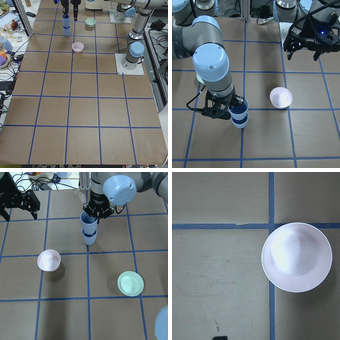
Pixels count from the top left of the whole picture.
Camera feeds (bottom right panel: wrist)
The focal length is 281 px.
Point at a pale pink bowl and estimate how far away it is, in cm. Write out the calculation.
Location: (297, 256)
Edge pixels: (261, 257), (332, 257)
Size in the image = 332 - 261 = 71 px
Physical size ≈ 12.0 cm
Distance = focal length * physical size / size in the image = 281 * 12.0 / 71 = 47.5 cm
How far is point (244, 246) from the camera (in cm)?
51.1
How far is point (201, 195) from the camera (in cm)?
49.6
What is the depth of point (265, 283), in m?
0.523
